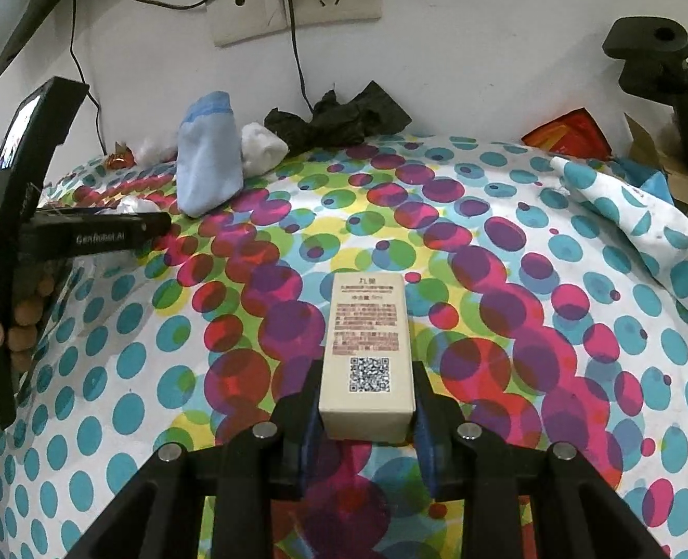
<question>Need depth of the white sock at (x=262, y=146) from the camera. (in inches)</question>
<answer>9.0 inches</answer>
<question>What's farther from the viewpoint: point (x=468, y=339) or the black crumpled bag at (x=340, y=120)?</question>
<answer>the black crumpled bag at (x=340, y=120)</answer>
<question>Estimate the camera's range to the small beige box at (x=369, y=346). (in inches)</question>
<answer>4.2 inches</answer>
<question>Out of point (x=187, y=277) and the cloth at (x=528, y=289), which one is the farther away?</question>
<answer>point (x=187, y=277)</answer>
